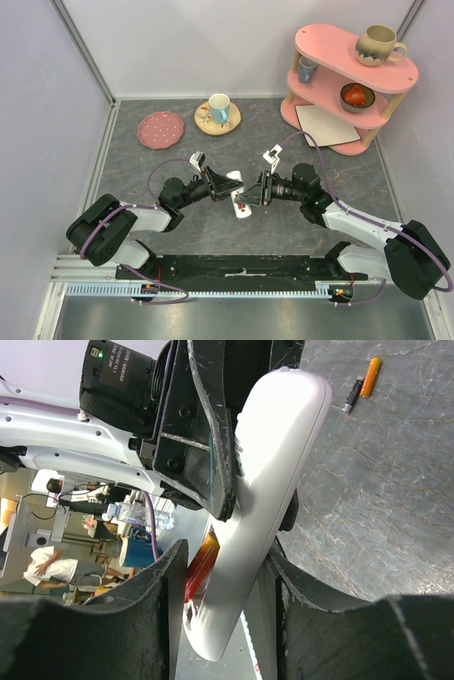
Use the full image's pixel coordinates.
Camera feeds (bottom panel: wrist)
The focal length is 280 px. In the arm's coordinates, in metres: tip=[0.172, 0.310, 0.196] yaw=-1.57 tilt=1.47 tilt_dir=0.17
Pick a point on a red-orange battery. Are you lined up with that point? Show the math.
Red-orange battery: pixel (201, 565)
Going straight down, the gripper lands at: (407, 583)
Offset right in the image ~ 0.004 m
Offset up in the image ~ -0.015 m, after correcting for the viewing angle (in raw pixels, the point is above the landing spot)
Image right, in the arm's axes = (cos(yaw), sin(yaw)) = (cos(-1.57), sin(-1.57)) = (0.001, -1.000)
Image up, in the arm's axes = (-sin(yaw), cos(yaw)) = (1.000, 0.001)
Move = offset right * image right + offset up * image up = 0.004 * (0.001, -1.000) + (-0.015) * (1.000, 0.001) = (-0.015, -0.004) m
Goal = tip + move = (0.172, 0.310) + (-0.015, -0.004) = (0.157, 0.306) m
Length of the move = sqrt((-0.015)**2 + (-0.004)**2) = 0.016 m
Lined up (within 0.02 m)? 0.016 < 0.02, so yes
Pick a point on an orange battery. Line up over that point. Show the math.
Orange battery: pixel (370, 377)
Going straight down, the gripper lands at: (407, 583)
Offset right in the image ~ 0.035 m, after correcting for the viewing angle (in raw pixels, the point is left of the landing spot)
Offset up in the image ~ 0.224 m
Image right, in the arm's axes = (cos(yaw), sin(yaw)) = (cos(-1.57), sin(-1.57)) = (0.001, -1.000)
Image up, in the arm's axes = (-sin(yaw), cos(yaw)) = (1.000, 0.001)
Move = offset right * image right + offset up * image up = 0.035 * (0.001, -1.000) + 0.224 * (1.000, 0.001) = (0.224, -0.035) m
Goal = tip + move = (0.172, 0.310) + (0.224, -0.035) = (0.396, 0.275) m
Length of the move = sqrt(0.224**2 + (-0.035)**2) = 0.227 m
Lined up to begin with (within 0.02 m)? 0.227 >= 0.02, so no
